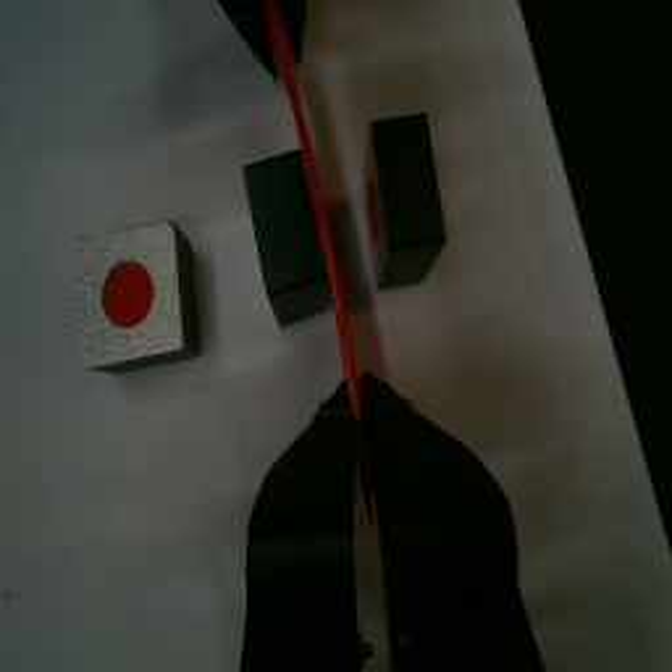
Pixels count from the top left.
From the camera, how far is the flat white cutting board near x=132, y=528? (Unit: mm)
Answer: The camera is 159 mm from the flat white cutting board near x=132, y=528.
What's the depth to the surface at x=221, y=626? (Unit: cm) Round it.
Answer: 16 cm.
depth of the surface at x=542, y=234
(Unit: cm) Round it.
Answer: Roughly 17 cm.
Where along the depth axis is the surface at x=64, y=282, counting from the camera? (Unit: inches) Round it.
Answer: The surface at x=64, y=282 sits about 7 in away.
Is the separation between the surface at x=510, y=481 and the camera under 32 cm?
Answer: Yep
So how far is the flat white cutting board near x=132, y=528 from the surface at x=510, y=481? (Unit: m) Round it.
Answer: Roughly 0.15 m in a straight line.
